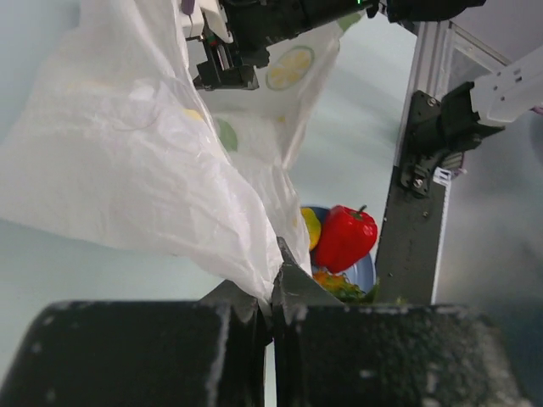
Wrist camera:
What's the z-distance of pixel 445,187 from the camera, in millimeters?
600 millimetres
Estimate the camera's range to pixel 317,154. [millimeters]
519 millimetres
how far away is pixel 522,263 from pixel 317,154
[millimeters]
473 millimetres
